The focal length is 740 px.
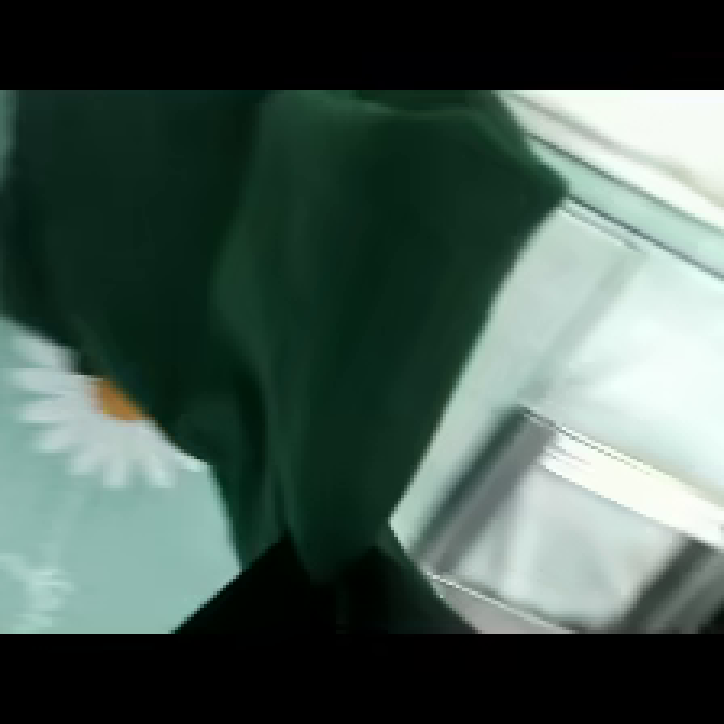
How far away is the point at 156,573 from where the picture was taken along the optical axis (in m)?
0.467

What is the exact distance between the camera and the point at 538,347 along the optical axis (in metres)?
0.392

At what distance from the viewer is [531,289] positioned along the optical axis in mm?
383

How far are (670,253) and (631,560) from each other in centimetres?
17.7

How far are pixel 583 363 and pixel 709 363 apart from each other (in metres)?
0.063

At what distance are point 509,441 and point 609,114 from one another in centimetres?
17.2

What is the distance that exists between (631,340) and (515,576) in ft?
0.504

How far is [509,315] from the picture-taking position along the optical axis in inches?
15.28

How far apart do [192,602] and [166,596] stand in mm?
17

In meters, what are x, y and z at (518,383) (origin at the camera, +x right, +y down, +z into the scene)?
(0.110, -0.010, 0.400)

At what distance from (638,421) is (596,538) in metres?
0.074

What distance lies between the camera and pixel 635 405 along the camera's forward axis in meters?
0.398

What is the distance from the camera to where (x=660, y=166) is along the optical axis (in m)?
0.357

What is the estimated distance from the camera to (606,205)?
0.366 m

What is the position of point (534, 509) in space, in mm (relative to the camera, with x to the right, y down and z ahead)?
(126, 61, 424)

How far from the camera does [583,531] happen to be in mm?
427

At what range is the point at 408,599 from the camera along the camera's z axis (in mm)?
142

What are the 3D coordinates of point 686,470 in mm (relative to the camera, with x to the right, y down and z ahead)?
(204, 37, 408)
